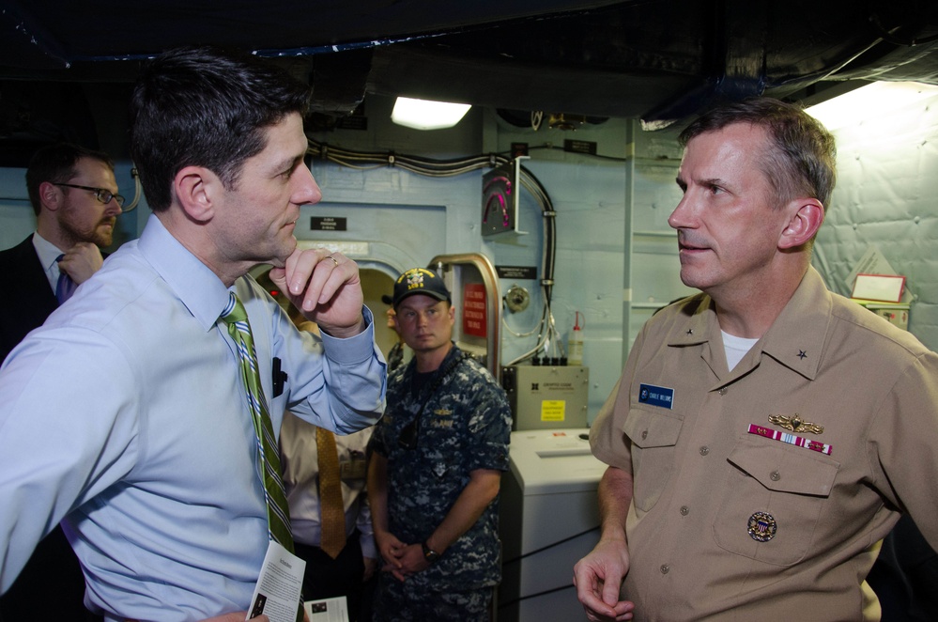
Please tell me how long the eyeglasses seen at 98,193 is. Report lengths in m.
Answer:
approximately 0.175 meters
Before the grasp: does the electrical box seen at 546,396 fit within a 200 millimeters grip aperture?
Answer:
no
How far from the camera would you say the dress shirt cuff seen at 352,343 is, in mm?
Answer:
approximately 970 millimeters
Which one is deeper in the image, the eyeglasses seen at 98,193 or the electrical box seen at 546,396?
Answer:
the electrical box
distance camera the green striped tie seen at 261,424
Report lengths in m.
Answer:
approximately 0.865 meters
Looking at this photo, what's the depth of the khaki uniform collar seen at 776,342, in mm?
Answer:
approximately 1021 millimeters
